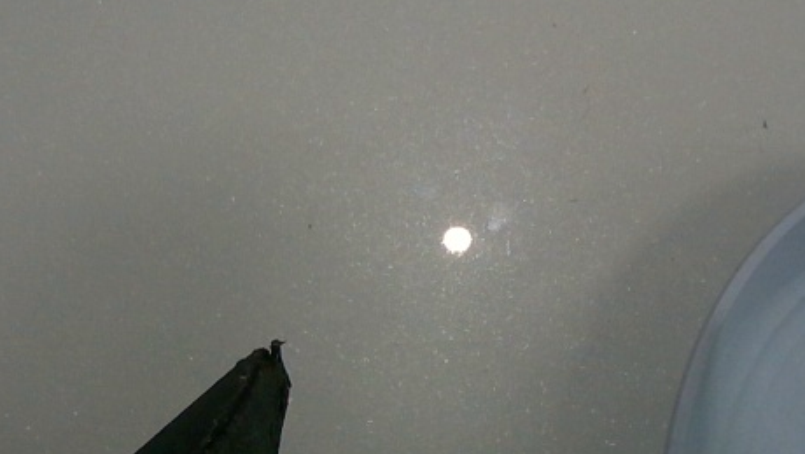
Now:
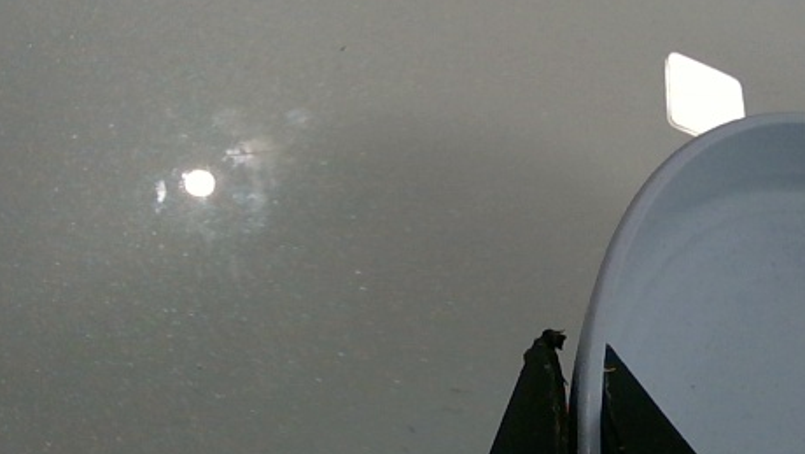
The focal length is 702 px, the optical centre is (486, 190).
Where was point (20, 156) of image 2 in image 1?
[420, 396]
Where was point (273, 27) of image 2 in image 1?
[640, 127]
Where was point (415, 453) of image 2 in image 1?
out of view
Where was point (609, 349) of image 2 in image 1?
on the gripper
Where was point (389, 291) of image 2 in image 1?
out of view
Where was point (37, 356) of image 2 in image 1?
out of view
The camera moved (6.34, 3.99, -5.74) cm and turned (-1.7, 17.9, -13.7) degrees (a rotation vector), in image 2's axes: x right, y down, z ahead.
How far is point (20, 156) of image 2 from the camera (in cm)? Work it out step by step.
In image 1: (420, 396)
Lens distortion: small
Corrected for the turn = (420, 396) rotated by (1.7, -17.9, 13.7) degrees = (137, 341)
Parallax in y = 341 - 156 = 185 px
Pixels from centre = 341 - 190 = 151 px
Depth = (focal length * move down - pixels from centre * move ahead) / parallax = (702 * 3.99 - 151 * (-5.74)) / 185 = (2800.98 - (-866.74)) / 185 = 3667.72 / 185 = 19.8 cm
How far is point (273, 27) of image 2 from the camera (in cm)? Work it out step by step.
In image 1: (640, 127)
Lens distortion: small
Corrected for the turn = (640, 127) rotated by (1.7, -17.9, 13.7) degrees = (433, 119)
Parallax in x = 433 - 273 = 160 px
Pixels from centre = 433 - 486 = -53 px
Depth = (focal length * move right - pixels from centre * move ahead) / parallax = (702 * 6.34 - (-53) * (-5.74)) / 160 = (4450.68 - 304.22) / 160 = 4146.46 / 160 = 25.9 cm
